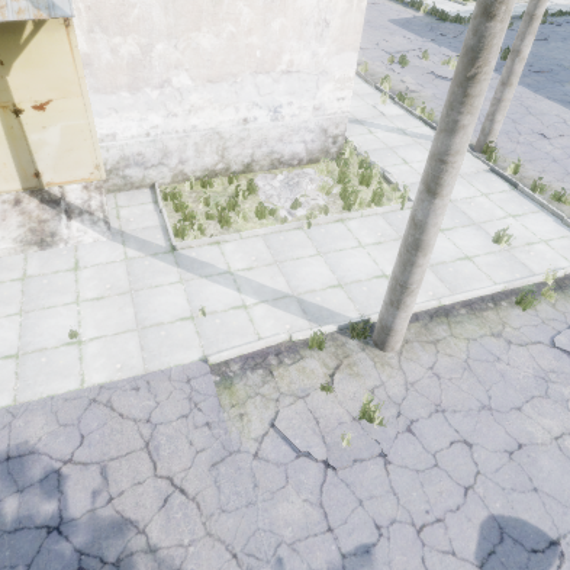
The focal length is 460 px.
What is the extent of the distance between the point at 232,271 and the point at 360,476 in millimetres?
4566

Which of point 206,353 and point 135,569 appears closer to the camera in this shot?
point 135,569

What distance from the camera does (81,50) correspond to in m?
8.92

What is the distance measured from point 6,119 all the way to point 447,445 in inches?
406

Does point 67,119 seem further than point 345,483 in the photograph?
Yes

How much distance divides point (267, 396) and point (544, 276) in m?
6.28

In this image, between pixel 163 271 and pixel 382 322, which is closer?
pixel 382 322

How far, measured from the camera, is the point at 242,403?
7.24 meters

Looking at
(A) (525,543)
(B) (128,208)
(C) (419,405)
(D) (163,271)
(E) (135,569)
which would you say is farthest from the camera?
(B) (128,208)

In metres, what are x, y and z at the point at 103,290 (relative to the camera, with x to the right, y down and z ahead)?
(-3.54, 0.10, 8.77)

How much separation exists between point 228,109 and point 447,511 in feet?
30.1

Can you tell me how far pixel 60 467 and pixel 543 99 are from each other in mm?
19036

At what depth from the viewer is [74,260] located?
9.35m

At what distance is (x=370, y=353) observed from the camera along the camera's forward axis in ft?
26.8

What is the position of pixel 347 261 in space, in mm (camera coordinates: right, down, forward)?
(1279, -509, 9916)

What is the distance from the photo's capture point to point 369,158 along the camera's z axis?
12817mm

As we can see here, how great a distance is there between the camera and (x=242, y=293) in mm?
8992

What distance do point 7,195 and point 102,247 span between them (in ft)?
9.36

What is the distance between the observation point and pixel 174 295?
8830 millimetres

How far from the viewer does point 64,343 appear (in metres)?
7.80

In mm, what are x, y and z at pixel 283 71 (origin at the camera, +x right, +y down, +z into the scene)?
(-62, -5075, 10836)

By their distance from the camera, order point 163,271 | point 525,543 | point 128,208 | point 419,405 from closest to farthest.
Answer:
point 525,543
point 419,405
point 163,271
point 128,208

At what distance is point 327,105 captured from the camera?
38.9 feet
